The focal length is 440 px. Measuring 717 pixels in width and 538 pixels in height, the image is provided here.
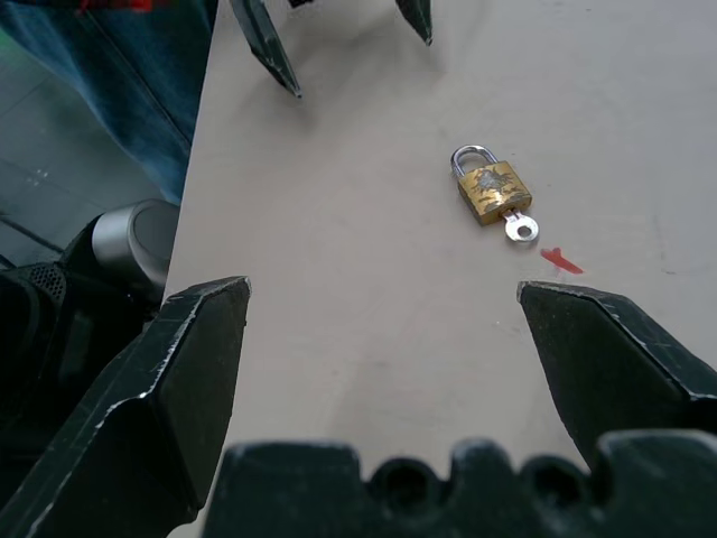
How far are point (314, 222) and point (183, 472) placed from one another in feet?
0.492

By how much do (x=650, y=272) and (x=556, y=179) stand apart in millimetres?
54

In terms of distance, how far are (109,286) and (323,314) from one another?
0.288 meters

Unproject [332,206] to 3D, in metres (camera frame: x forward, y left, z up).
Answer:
(0.207, 0.010, 0.030)

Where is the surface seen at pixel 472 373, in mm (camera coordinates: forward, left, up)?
(154, -41, -36)

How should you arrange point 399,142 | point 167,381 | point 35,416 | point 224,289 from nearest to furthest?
point 167,381 < point 224,289 < point 399,142 < point 35,416

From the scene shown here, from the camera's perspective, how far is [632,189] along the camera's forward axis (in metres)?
0.182

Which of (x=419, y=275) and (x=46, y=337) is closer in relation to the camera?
(x=419, y=275)

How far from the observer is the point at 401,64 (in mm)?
253

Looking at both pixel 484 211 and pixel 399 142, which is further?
pixel 399 142

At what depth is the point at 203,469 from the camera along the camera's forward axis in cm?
6.8

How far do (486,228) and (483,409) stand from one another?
0.076 meters

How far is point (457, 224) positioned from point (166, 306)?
0.459ft

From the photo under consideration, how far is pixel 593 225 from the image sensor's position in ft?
0.581

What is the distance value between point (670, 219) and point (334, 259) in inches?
5.29

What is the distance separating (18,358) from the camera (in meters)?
0.298

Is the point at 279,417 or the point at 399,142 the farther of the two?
the point at 399,142

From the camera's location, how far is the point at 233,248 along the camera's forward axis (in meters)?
0.205

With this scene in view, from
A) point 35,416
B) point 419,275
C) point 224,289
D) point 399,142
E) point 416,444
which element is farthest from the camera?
point 35,416

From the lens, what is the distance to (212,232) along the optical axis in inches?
8.38

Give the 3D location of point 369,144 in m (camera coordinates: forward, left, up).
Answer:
(0.223, -0.008, 0.064)

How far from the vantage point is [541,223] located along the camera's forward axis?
0.597 ft

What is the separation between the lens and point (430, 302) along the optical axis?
172 millimetres
